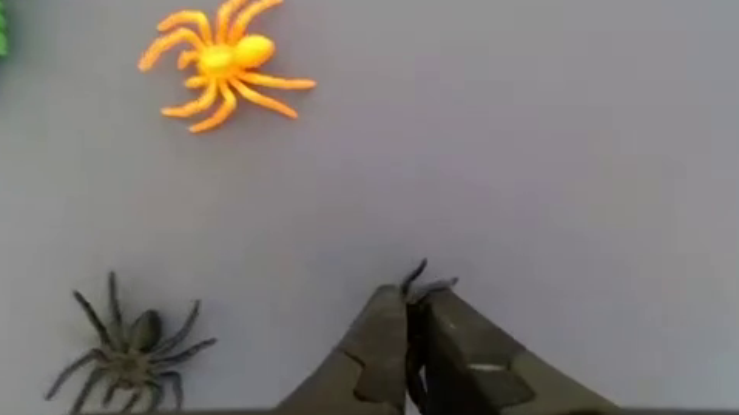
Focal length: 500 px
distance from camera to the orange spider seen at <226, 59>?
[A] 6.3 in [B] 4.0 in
[B]
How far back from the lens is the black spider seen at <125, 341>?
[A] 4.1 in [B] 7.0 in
[A]
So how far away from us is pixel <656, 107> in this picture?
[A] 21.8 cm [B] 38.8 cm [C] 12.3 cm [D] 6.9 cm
[C]
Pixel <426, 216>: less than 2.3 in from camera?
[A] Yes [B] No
[B]
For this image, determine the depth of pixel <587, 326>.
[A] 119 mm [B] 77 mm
[A]
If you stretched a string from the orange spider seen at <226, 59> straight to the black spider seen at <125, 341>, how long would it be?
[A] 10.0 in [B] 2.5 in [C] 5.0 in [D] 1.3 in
[B]
